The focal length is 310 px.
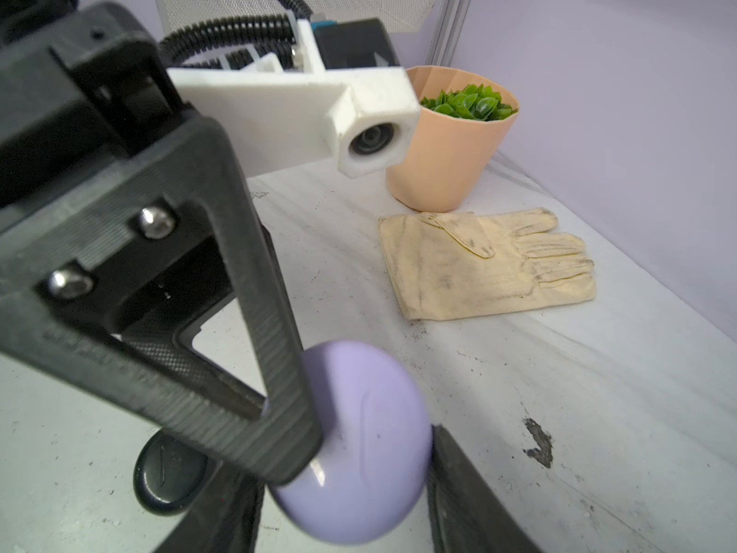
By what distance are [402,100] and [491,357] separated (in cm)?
24.4

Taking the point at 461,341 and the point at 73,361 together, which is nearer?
the point at 73,361

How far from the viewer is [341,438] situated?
80 millimetres

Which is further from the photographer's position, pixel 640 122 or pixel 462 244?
pixel 640 122

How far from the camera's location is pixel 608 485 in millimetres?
247

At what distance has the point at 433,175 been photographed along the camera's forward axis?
354 mm

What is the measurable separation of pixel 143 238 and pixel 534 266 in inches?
14.81

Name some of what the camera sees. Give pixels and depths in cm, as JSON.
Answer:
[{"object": "lilac case", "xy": [373, 431], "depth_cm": 8.2}]

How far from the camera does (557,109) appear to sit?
1.559 ft

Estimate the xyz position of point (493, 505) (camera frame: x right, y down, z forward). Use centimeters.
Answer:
(2.5, 4.4, 6.7)

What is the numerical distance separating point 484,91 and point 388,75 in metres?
0.298

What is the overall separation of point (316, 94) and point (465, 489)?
115 mm

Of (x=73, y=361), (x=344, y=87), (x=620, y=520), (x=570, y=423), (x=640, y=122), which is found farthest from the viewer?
(x=640, y=122)

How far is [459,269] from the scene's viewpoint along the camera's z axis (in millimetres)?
348

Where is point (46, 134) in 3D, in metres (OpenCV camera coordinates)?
(-0.065, -0.027, 0.056)

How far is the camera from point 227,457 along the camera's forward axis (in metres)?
0.066

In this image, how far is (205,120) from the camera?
0.066 metres

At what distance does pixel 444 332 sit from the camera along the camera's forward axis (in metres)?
0.301
